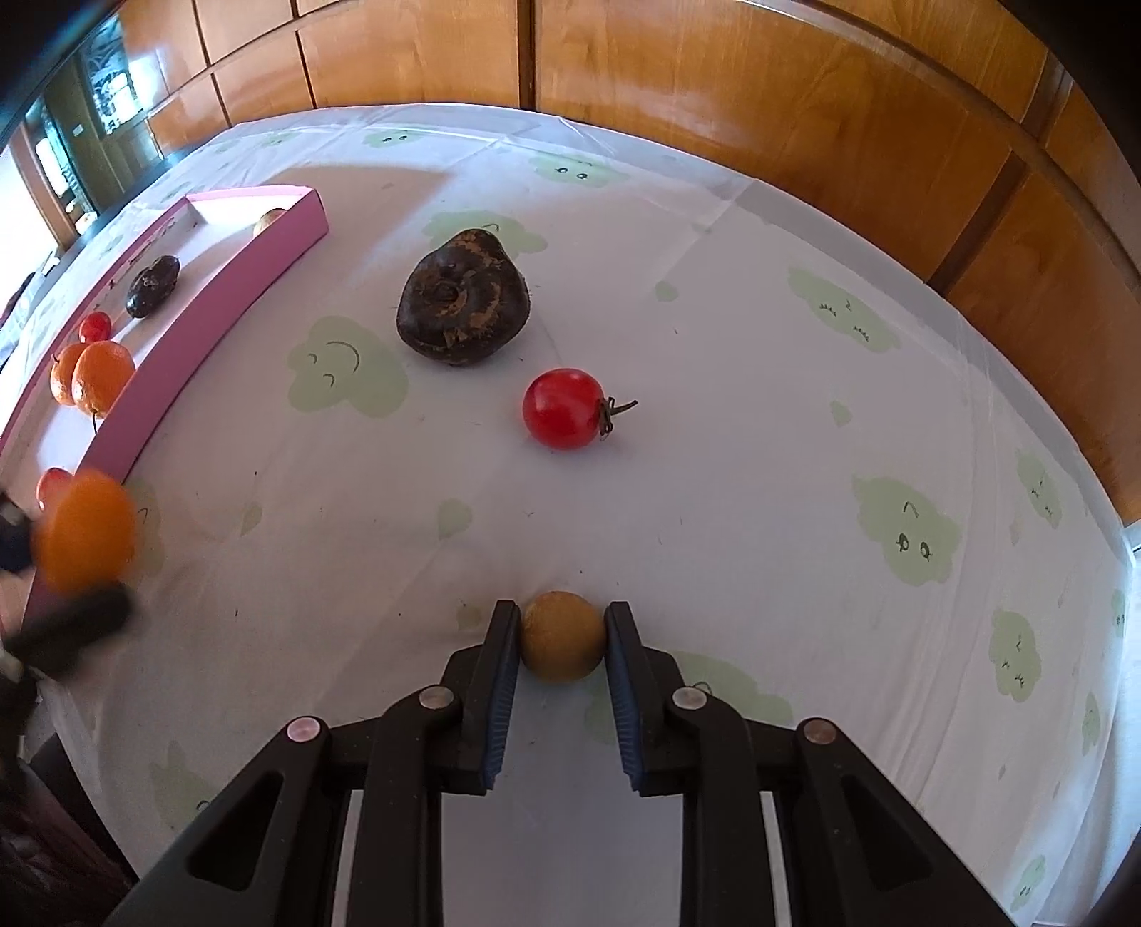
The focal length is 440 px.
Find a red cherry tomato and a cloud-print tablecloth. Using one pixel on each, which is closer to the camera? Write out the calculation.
Red cherry tomato: at (563, 408), depth ≈ 12.7 cm
Cloud-print tablecloth: at (784, 443), depth ≈ 14.8 cm
Depths: 12.7 < 14.8
Closer: red cherry tomato
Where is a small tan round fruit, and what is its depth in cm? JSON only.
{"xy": [563, 636], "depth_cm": 10.5}
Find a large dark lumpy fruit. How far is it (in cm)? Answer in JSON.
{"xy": [464, 300], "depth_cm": 13.7}
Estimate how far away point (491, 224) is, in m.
0.19
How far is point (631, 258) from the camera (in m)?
0.18
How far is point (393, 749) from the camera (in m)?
0.06
